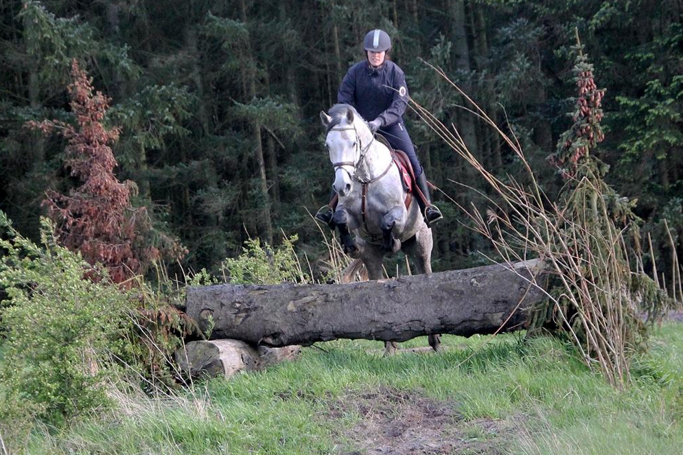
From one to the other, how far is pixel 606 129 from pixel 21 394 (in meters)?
26.6

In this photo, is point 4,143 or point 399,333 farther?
point 4,143

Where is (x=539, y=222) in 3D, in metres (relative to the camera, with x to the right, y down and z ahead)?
(1.79, -0.05, 14.19)

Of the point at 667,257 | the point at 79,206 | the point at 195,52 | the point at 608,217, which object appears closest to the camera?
the point at 608,217

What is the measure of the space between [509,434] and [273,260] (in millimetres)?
10251

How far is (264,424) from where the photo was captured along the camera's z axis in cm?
1261

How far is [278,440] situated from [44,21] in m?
27.1

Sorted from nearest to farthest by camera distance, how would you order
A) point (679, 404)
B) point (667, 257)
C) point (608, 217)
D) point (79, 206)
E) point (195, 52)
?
point (679, 404) < point (608, 217) < point (79, 206) < point (667, 257) < point (195, 52)

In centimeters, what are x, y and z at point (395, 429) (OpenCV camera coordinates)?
(44, 163, 1271)

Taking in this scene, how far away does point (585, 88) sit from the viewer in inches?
537

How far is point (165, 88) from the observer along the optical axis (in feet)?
135

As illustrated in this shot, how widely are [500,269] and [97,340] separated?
405 cm

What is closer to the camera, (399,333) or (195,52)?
(399,333)

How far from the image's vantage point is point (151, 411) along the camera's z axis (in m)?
13.3

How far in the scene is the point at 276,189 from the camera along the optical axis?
47.8 metres

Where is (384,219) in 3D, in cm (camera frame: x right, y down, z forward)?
(47, -9, 1759)

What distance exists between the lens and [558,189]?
43261mm

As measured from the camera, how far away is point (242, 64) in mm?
46485

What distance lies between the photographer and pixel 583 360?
45.5 feet

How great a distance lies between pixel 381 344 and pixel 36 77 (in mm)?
23192

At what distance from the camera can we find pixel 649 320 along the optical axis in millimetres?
15380

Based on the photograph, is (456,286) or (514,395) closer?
(514,395)

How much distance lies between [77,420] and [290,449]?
8.28ft
